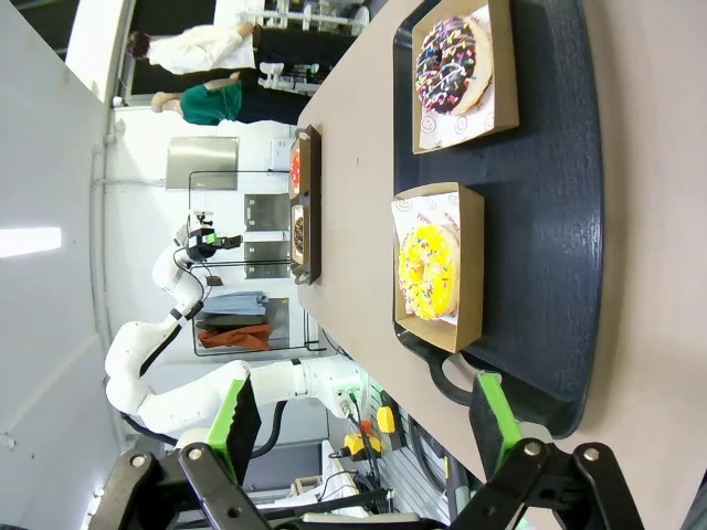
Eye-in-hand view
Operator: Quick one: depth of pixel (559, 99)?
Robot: ~23.8 centimetres
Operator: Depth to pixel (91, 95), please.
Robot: ~299.1 centimetres
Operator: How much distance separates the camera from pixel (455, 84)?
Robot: ~29.5 centimetres
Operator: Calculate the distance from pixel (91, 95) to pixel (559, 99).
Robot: ~419.4 centimetres
